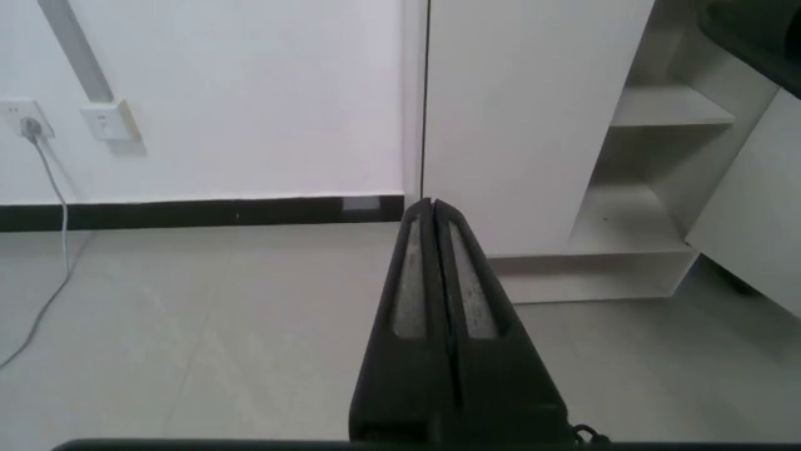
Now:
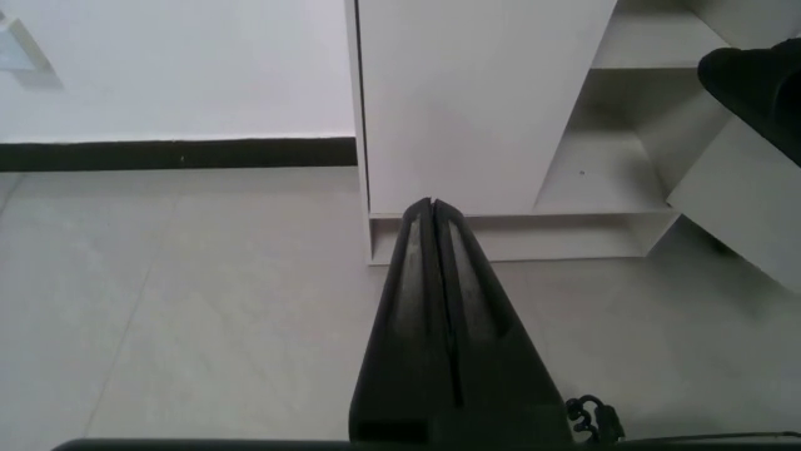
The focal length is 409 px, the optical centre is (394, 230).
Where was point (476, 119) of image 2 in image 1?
[520, 169]
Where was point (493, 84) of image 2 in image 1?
[535, 139]
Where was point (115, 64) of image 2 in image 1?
[194, 133]
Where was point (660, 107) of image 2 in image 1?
[668, 160]
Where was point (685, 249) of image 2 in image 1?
[706, 290]
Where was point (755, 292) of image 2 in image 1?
[780, 328]
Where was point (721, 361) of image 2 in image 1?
[759, 392]
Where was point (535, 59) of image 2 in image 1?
[569, 118]
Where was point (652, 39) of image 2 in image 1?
[658, 104]
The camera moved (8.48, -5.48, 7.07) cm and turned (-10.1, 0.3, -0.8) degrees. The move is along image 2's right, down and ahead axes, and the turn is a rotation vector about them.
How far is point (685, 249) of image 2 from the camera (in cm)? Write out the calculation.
Match in image 1: (706, 290)
Lens distortion: too large to triangulate
Depth: about 81.8 cm
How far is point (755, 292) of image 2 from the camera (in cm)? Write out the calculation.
Match in image 1: (780, 328)
Lens distortion: too large to triangulate
Depth: about 76.6 cm
